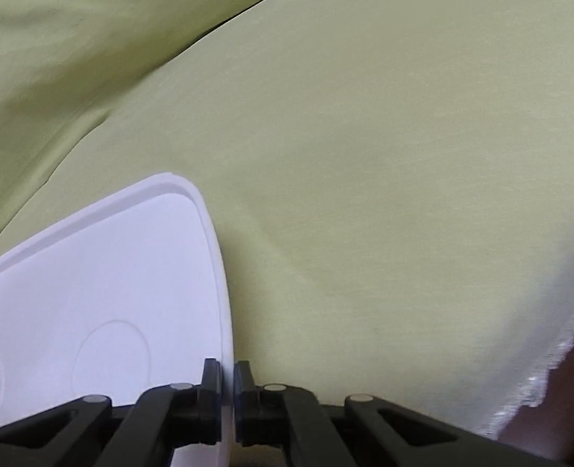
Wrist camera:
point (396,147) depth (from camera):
27.7 cm
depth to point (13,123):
44.7 cm
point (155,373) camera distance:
14.1 cm
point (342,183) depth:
27.8 cm
